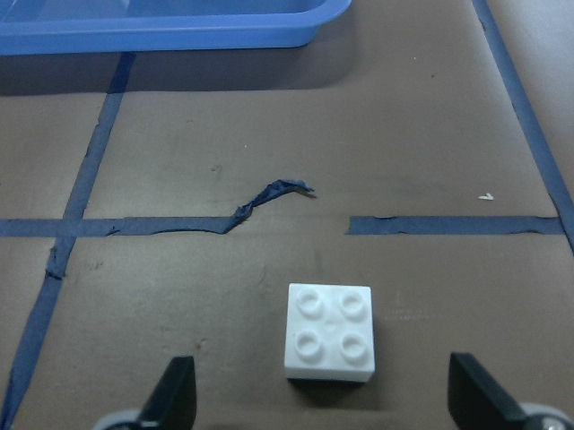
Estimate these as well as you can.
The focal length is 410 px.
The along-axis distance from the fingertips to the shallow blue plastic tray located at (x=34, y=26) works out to ninety-three millimetres.
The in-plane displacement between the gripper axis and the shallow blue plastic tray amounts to one hundred fifty-nine millimetres left and one hundred sixty millimetres up.
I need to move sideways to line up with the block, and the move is three millimetres right.
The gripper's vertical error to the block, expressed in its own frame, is twenty-one millimetres up.
